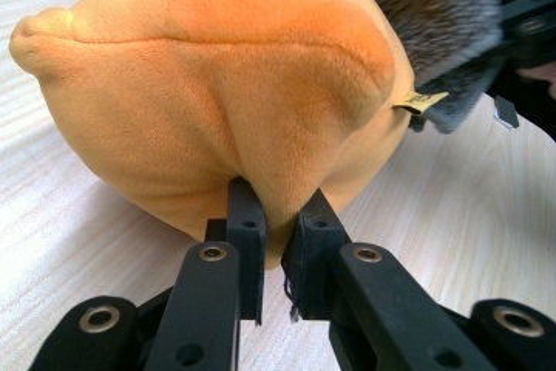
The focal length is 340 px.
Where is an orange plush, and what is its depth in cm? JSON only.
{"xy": [207, 108], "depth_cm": 9.5}
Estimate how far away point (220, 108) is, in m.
0.087
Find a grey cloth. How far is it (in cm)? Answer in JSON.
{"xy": [447, 31], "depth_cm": 15.1}
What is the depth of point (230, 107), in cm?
8.3
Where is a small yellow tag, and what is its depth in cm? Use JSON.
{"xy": [422, 101], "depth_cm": 10.2}
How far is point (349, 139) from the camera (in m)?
0.093
